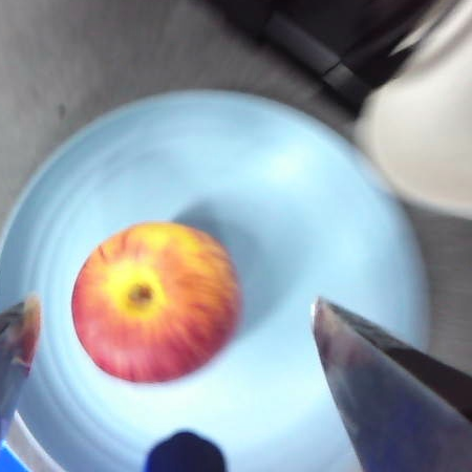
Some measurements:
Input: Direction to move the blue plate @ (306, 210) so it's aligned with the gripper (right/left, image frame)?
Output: Left
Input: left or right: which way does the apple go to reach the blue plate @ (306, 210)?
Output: Right
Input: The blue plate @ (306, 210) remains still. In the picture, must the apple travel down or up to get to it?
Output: Up
